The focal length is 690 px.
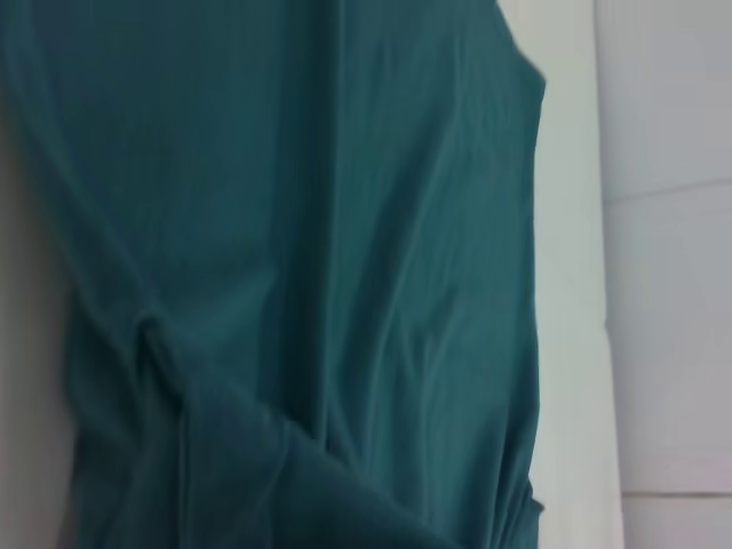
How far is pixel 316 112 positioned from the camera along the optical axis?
12.49 inches

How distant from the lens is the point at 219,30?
278 millimetres

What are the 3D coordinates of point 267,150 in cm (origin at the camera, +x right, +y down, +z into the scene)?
(-3.9, -5.5, 29.5)

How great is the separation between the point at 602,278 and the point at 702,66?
32.6 centimetres

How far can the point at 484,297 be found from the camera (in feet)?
1.631

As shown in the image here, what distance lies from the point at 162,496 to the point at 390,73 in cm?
28.8

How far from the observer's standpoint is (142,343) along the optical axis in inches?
8.15

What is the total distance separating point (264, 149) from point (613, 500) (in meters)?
0.663

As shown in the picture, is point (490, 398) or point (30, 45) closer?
point (30, 45)

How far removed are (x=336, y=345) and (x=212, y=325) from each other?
84 millimetres

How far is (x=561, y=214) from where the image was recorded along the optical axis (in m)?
0.738

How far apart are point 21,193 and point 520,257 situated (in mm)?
448

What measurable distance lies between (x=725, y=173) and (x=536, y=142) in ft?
1.172

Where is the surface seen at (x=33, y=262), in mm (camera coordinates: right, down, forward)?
(-90, -5, 194)

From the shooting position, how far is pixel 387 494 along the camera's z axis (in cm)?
33.4

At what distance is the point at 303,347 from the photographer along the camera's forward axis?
28.0 cm

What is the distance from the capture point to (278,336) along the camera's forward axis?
10.88 inches

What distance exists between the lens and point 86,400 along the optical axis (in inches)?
7.87

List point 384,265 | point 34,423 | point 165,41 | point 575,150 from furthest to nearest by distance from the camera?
point 575,150
point 384,265
point 165,41
point 34,423

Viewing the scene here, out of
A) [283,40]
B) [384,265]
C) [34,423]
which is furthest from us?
[384,265]

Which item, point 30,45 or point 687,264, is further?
point 687,264

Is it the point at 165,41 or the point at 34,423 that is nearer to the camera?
the point at 34,423

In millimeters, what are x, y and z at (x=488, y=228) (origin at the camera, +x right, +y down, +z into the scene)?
(98, -38, 527)
